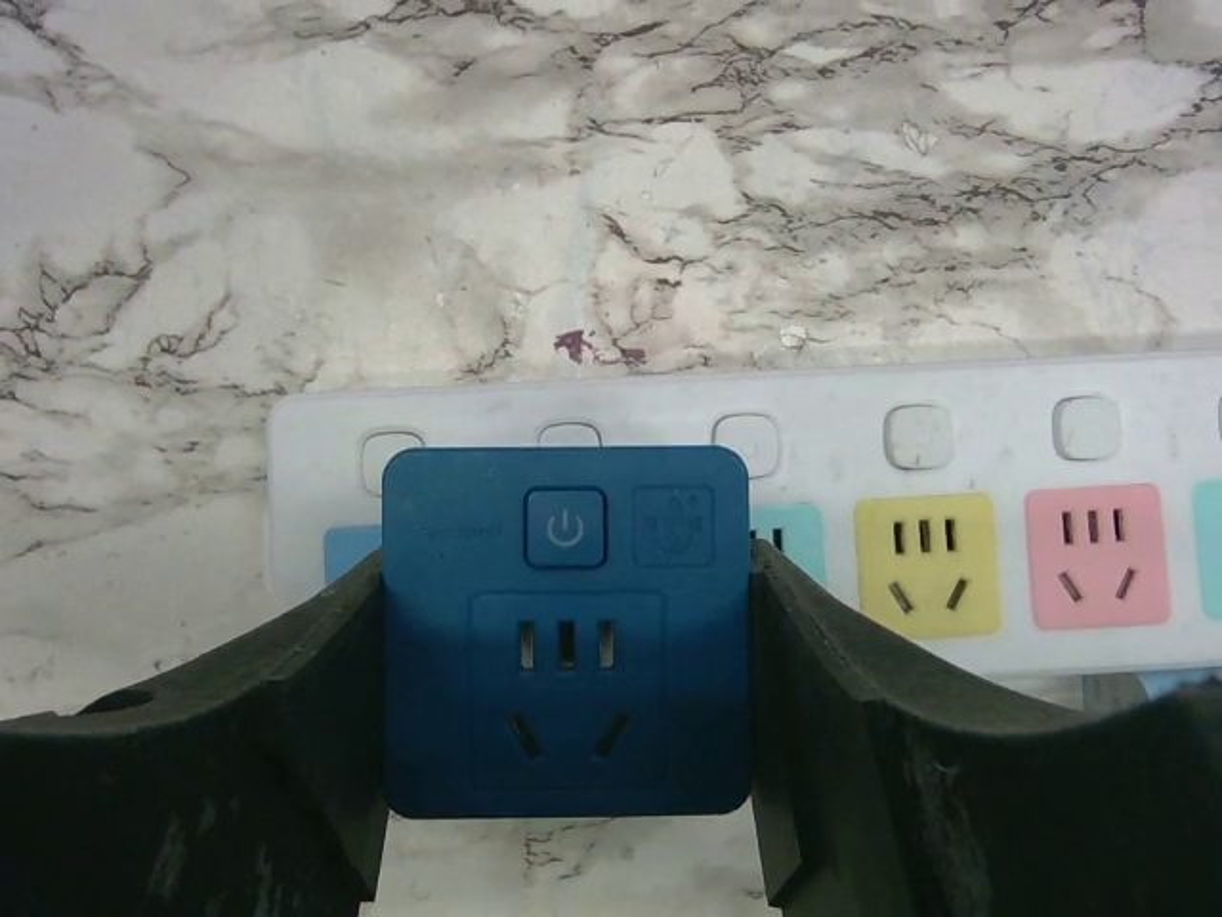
A person faces the camera. To push the white power strip toward the dark blue cube adapter, which way should they slide it, their right or left?
=> right
If the white power strip were pushed straight toward the dark blue cube adapter, which way would it move from the camera's view, right or left?
=> left
Is it correct to say that the white power strip sits nearer to the camera than the dark blue cube adapter?
=> no
